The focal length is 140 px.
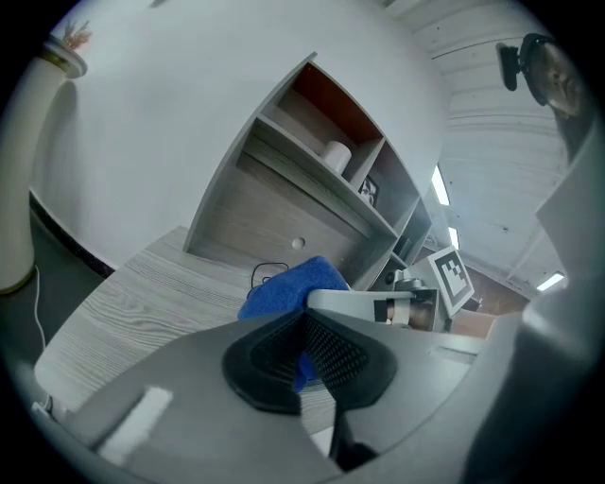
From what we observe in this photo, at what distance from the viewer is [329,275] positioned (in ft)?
0.54

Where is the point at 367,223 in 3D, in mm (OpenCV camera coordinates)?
(286, -72, 584)

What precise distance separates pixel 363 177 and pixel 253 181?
32.1cm

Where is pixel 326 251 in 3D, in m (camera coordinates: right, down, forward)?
(0.106, 0.049, 0.586)

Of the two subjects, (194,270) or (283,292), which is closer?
(283,292)

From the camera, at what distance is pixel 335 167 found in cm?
36.7

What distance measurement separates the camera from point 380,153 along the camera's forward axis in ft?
1.40

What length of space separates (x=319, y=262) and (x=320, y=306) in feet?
0.21

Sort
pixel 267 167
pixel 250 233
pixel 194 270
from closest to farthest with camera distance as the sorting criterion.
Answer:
pixel 194 270 < pixel 267 167 < pixel 250 233

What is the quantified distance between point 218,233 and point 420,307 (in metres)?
0.49

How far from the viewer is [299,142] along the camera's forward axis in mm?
282

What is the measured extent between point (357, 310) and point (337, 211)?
17.50 inches

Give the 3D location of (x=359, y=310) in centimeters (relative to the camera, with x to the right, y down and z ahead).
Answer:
(5.2, 6.3, 11.4)

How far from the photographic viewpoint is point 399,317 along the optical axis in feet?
0.37

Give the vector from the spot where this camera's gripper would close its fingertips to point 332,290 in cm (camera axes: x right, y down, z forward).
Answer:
(2.1, -0.6, 1.8)

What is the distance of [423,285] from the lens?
125mm

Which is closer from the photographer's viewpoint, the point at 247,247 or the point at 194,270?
the point at 194,270

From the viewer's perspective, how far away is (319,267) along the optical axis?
0.17 m

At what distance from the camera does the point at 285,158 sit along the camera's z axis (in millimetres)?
390

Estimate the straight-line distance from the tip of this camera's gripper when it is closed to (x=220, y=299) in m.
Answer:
0.20

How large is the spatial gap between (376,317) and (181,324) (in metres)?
0.23

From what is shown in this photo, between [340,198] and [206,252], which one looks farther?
[340,198]

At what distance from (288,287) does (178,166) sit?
0.47 metres

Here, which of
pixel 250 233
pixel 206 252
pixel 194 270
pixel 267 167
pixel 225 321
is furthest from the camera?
pixel 250 233

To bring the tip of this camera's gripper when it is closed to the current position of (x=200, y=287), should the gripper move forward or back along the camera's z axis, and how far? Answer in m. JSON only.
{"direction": "forward", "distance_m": 0.110}

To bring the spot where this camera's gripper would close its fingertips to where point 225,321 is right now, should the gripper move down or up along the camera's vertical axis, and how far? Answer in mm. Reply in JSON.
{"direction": "down", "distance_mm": 74}

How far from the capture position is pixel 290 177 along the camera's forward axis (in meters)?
0.42
